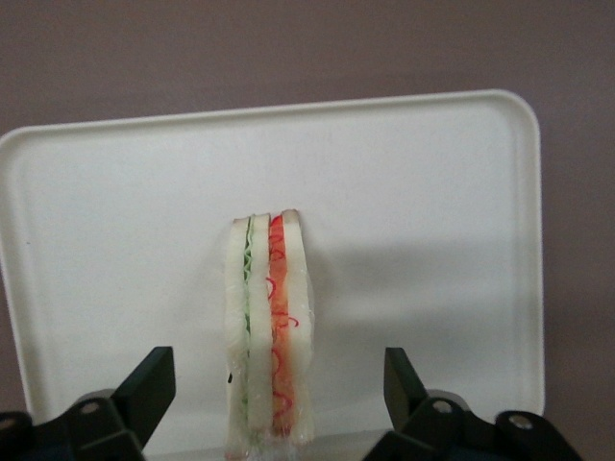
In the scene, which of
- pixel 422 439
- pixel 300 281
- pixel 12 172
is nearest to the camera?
pixel 422 439

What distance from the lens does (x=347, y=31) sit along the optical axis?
0.26m

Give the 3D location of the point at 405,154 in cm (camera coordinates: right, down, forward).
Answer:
(6.9, -5.9, 26.8)

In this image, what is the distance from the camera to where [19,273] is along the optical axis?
261 millimetres

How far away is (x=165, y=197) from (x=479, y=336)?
255 mm

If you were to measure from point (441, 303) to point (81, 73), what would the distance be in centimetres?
30.3

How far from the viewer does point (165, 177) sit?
0.26 m

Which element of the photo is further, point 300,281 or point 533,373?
point 533,373

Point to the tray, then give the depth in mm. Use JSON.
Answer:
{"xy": [432, 192], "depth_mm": 272}

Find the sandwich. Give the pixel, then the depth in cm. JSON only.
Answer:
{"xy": [270, 327], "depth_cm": 20.5}

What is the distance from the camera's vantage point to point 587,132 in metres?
0.27

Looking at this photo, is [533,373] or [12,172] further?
[533,373]

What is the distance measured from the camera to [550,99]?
270 mm

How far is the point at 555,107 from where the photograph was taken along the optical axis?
27.1 cm

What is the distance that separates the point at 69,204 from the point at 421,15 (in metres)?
0.28

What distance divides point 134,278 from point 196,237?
54 mm

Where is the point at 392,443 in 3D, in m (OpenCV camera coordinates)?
(0.019, 0.047, 0.084)

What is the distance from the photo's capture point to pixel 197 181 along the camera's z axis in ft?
0.86

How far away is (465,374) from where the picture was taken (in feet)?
0.94
